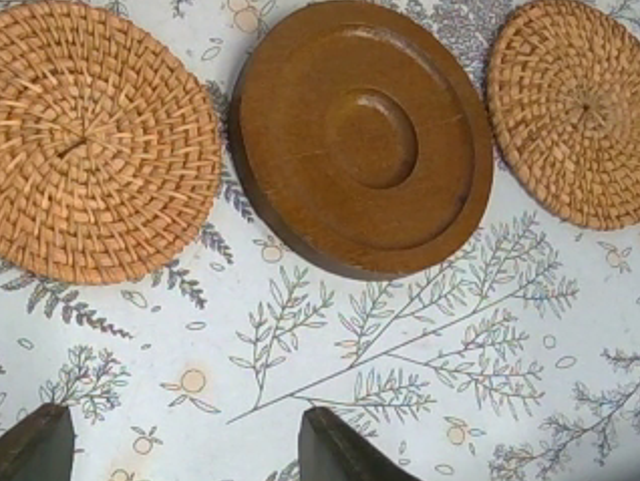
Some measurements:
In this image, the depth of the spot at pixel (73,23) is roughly 26.4 centimeters.
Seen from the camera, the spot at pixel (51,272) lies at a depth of 23.9 centimeters.
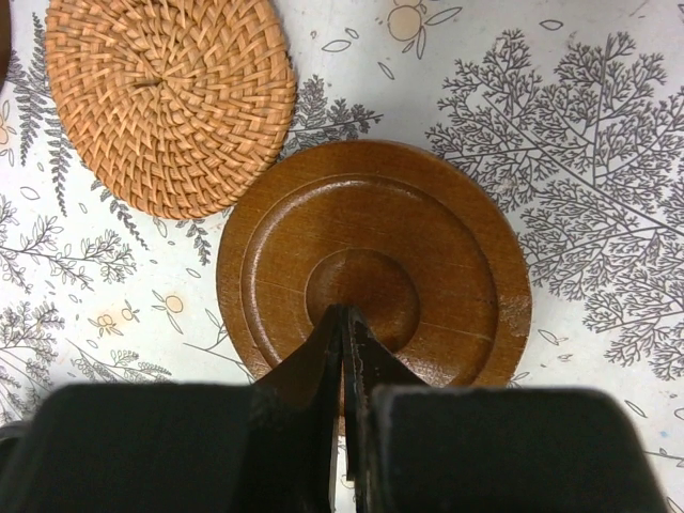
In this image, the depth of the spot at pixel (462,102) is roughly 12.5 centimeters.
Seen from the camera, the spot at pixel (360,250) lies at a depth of 14.0 centimeters.
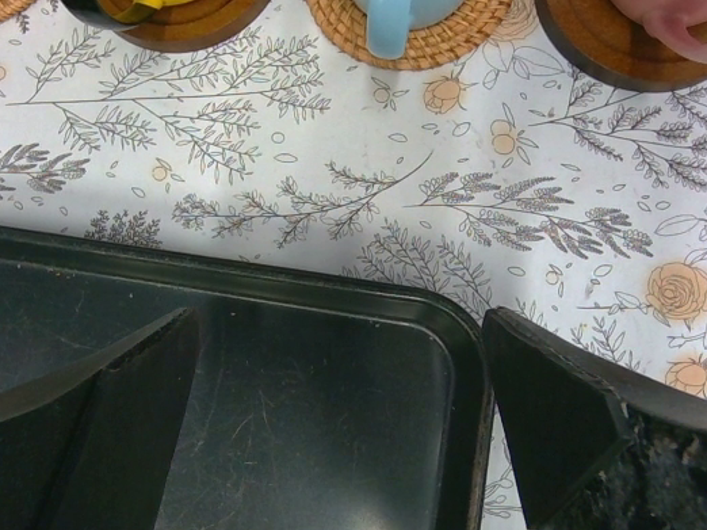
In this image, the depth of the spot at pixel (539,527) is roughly 11.1 centimeters.
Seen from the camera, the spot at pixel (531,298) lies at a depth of 24.6 centimeters.
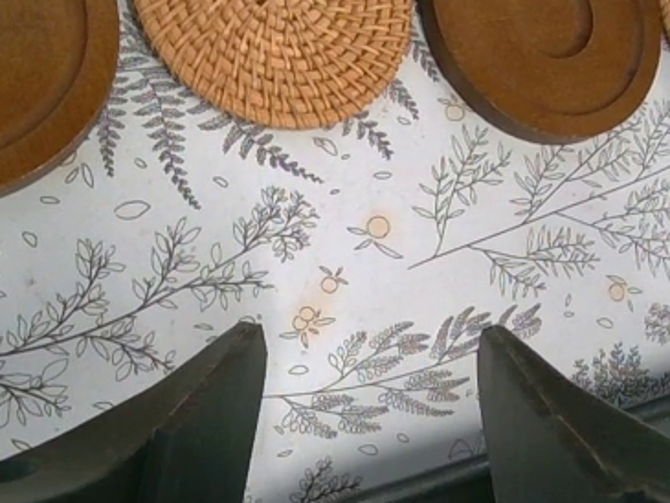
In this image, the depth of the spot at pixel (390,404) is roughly 24.7 centimeters.
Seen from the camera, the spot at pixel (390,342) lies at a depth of 25.0 centimeters.
